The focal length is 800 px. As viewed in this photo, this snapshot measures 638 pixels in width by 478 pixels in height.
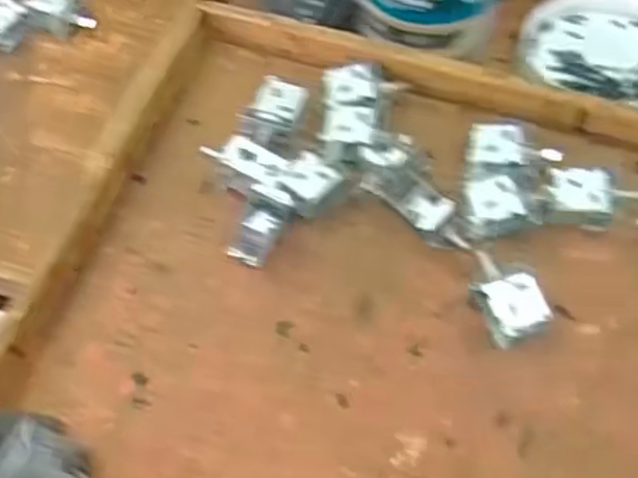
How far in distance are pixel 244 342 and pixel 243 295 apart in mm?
31

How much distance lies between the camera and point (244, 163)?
506mm

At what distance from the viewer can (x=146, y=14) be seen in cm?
65.6

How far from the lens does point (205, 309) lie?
0.499m

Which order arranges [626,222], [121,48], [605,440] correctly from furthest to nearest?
[121,48] → [626,222] → [605,440]

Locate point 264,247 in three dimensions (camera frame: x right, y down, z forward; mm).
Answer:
(-34, 5, 499)

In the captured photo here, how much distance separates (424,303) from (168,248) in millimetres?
167

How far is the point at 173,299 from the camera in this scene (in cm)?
50.2

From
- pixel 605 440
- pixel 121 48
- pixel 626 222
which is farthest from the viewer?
pixel 121 48

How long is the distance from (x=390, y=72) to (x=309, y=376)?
220mm

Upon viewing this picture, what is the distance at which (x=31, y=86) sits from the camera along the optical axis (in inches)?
24.51

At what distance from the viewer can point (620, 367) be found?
0.476 meters

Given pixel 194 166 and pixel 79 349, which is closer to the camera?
pixel 79 349

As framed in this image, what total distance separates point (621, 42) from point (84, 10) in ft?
1.396

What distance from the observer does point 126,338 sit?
48.8cm

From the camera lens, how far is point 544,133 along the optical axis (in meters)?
0.552

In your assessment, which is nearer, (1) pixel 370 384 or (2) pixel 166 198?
(1) pixel 370 384

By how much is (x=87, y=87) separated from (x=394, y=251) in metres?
0.290

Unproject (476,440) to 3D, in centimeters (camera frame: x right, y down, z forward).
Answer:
(8.9, 11.5, 46.4)

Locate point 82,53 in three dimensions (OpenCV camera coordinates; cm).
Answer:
(-19.3, -15.1, 63.7)

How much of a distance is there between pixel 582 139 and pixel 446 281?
14.8 centimetres

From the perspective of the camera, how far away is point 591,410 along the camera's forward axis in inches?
18.36
